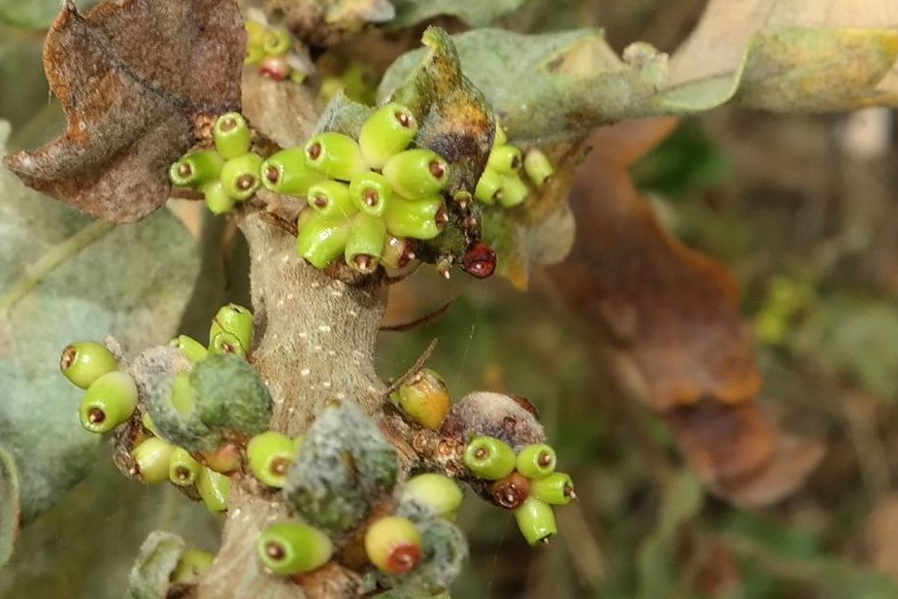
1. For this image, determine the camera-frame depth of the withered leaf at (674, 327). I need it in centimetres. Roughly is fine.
Approximately 23 centimetres
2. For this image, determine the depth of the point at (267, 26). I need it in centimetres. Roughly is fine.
Approximately 17 centimetres
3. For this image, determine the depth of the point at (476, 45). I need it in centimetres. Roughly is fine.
Approximately 16 centimetres
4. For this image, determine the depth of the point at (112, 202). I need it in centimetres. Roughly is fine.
Approximately 15 centimetres
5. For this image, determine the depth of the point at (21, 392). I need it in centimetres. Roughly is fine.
Approximately 16 centimetres
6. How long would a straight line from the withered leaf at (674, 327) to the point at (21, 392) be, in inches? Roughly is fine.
Approximately 4 inches
